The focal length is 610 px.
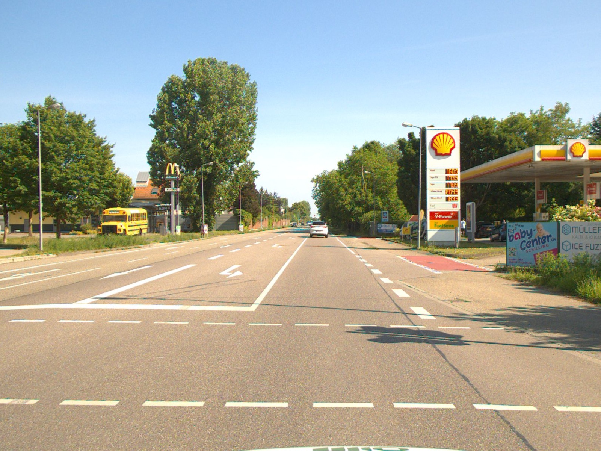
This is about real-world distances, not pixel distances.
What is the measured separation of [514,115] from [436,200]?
1491 inches

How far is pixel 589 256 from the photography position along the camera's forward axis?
51.1ft

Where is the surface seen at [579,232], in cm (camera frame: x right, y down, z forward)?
(851, 21, 1812)

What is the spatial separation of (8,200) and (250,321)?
1546 inches

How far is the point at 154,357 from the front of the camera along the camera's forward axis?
6.92 meters

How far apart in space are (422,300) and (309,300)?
2.30m

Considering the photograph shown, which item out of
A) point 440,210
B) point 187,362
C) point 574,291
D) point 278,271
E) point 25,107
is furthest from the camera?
point 25,107

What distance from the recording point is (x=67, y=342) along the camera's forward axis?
7.75 meters

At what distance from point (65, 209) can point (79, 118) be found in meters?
6.35

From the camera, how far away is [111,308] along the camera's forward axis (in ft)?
35.1

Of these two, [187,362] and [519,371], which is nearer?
[519,371]

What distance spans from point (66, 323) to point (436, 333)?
5430mm

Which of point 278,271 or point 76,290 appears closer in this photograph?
point 76,290

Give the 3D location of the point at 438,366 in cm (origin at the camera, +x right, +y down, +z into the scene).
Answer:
(148, 144, 644)

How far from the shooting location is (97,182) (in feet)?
142

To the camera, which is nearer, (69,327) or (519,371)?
(519,371)

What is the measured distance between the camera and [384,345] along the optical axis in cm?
761

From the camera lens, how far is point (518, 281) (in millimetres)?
15953

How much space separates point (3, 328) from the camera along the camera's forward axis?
28.7 feet

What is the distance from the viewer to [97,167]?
4240 cm

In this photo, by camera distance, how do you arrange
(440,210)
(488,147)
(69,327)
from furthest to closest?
(488,147) > (440,210) > (69,327)

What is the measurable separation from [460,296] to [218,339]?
652 cm

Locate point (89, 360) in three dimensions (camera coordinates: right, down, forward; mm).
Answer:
(-2285, 1396, 6699)
